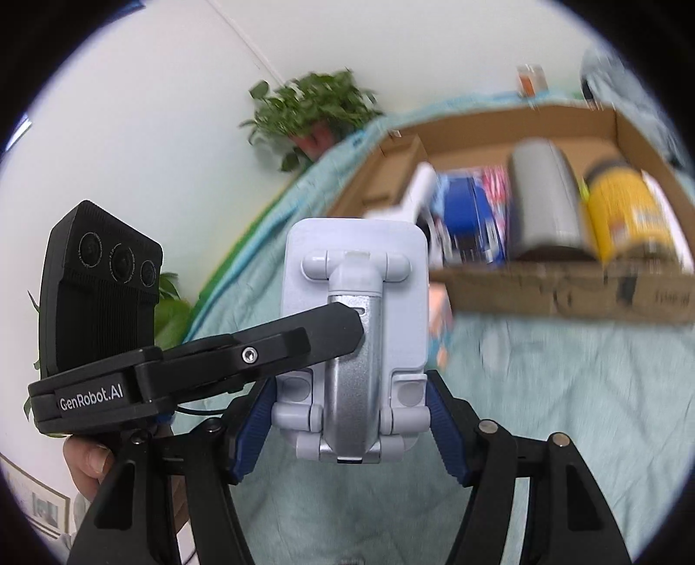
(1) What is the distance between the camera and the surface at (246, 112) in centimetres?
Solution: 71.8 cm
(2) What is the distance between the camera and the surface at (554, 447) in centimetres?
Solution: 5.4 cm
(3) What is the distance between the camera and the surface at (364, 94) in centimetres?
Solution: 74.4 cm
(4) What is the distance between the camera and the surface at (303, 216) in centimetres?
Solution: 51.7 cm
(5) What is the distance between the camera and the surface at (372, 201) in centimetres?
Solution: 35.4 cm
